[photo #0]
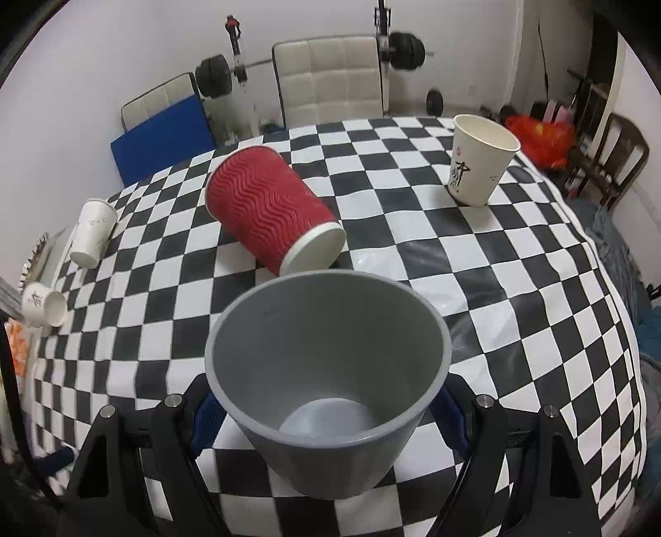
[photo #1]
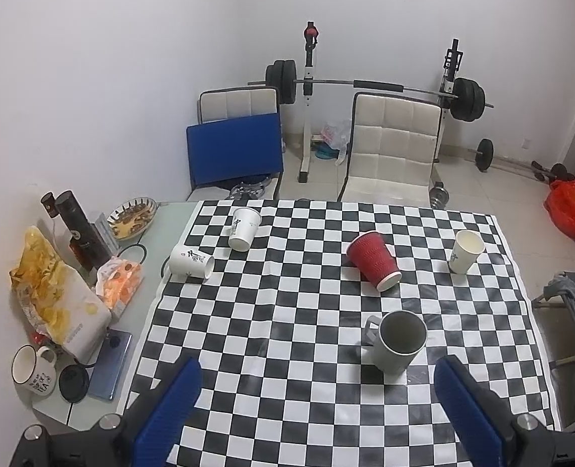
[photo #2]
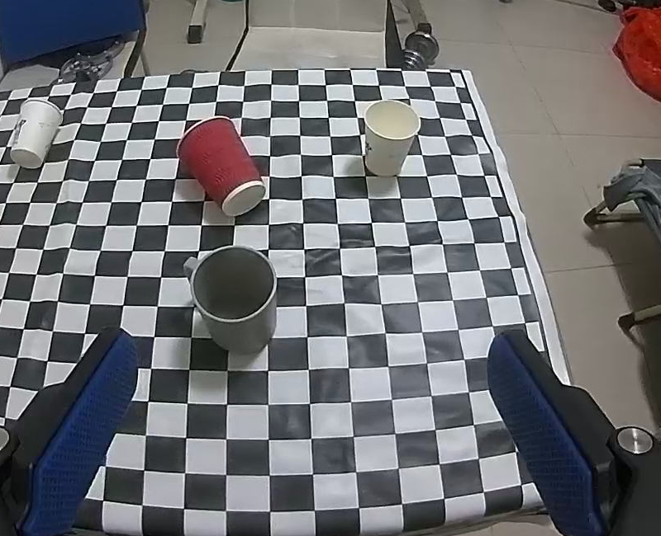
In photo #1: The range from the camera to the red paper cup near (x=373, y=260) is 60.9 centimetres.
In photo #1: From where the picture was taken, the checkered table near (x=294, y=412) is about 46.0 centimetres away.
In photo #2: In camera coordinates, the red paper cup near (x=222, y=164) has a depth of 60.3 centimetres.
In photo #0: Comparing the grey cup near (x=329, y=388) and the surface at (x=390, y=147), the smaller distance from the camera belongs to the grey cup near (x=329, y=388).
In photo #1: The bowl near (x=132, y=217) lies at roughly 85.4 centimetres from the camera.
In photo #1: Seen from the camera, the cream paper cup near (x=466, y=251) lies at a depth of 59.0 centimetres.
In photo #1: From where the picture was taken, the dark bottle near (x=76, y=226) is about 57.9 centimetres away.
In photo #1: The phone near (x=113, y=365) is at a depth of 52.8 centimetres.
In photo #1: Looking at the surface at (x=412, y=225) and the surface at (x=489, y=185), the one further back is the surface at (x=489, y=185).
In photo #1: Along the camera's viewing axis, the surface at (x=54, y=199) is 55.6 centimetres out.
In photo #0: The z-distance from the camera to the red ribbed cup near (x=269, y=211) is 15.7 centimetres.
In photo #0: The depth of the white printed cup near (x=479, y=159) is 18.5 centimetres.
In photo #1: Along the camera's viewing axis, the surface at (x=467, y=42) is 172.3 centimetres out.
